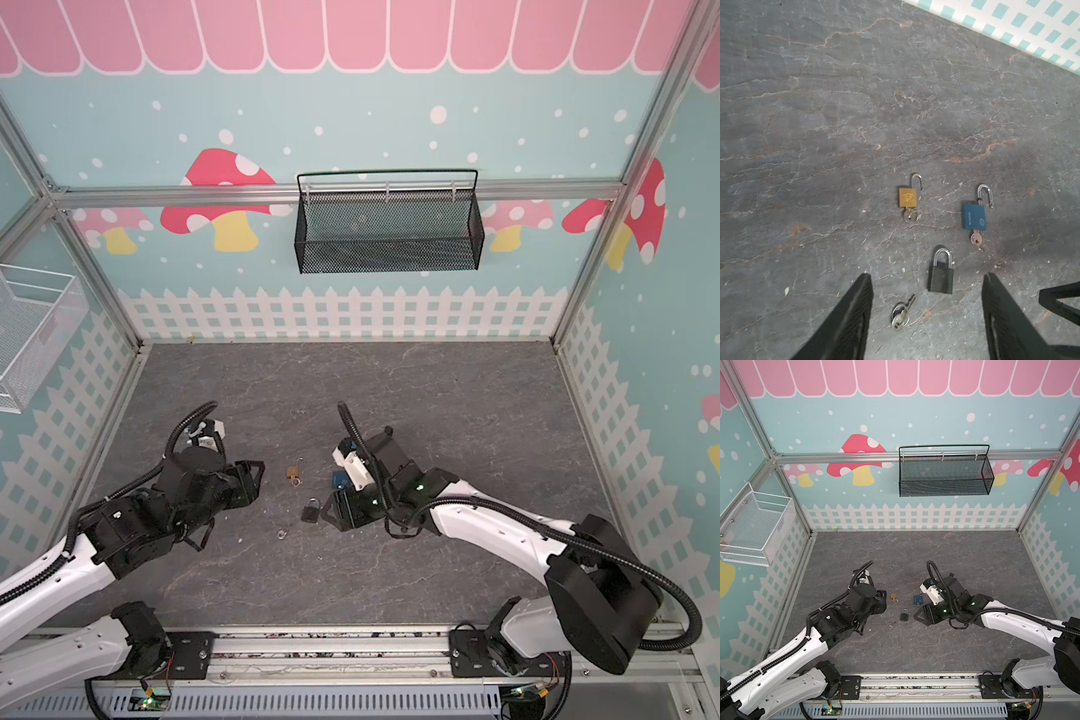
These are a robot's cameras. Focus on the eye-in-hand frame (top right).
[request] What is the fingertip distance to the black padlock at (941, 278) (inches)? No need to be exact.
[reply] Close to 8 inches.
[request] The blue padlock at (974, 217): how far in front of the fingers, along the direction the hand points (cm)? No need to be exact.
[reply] Close to 19 centimeters.
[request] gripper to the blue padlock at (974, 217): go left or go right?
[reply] The answer is right.
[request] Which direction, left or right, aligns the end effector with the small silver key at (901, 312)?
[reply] Left, no doubt.
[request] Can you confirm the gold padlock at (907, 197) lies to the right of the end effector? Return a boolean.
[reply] False
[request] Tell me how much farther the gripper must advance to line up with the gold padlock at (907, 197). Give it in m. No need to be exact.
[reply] I'd say 0.18 meters.
